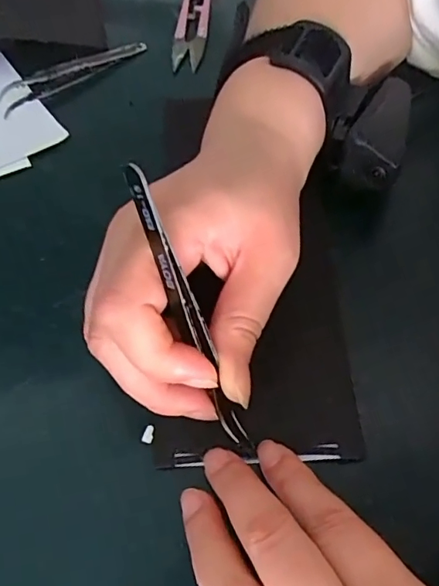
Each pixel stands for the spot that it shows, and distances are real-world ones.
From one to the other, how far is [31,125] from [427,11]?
235mm

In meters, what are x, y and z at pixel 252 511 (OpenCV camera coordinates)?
(0.010, 0.071, 0.156)

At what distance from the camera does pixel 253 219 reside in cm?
19.9

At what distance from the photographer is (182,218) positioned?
184 mm

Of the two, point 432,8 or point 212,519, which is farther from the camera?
point 432,8

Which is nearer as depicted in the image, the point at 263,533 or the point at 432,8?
the point at 263,533

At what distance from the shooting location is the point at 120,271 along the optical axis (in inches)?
6.83

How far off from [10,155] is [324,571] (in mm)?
280

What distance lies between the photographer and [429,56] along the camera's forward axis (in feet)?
1.092

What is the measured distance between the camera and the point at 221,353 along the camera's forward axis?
0.188m

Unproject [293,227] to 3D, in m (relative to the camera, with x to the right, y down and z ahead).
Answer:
(0.030, -0.025, 0.211)

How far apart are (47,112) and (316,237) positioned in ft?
0.621

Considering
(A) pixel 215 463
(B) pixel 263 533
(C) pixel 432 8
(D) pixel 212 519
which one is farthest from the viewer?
(C) pixel 432 8

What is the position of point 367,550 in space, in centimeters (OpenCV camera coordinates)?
(4.5, 7.9, 14.7)

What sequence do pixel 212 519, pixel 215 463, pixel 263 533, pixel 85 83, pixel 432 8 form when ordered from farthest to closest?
pixel 85 83, pixel 432 8, pixel 215 463, pixel 212 519, pixel 263 533

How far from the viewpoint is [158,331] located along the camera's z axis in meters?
0.171

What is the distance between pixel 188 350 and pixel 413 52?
262 millimetres

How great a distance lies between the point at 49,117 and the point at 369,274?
0.222 metres

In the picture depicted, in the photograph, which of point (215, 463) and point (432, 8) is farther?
point (432, 8)

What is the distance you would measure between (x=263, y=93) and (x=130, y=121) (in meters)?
0.118

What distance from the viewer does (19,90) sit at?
0.336 meters

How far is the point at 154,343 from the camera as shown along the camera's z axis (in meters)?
0.169

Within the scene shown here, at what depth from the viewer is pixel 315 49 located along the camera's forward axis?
26.0 centimetres
